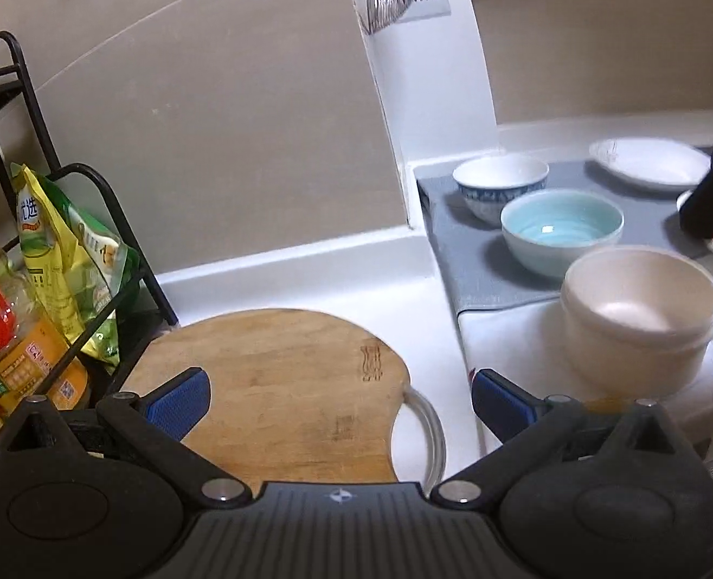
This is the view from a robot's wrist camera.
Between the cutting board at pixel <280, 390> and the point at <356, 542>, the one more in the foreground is the point at <356, 542>.
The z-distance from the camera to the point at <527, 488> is 2.3 inches.
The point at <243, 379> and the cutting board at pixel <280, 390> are 1.6 inches apart.
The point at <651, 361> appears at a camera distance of 6.9 inches.
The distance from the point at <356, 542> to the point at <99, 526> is 1.5 inches.
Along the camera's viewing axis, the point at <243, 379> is 12.2 inches out.
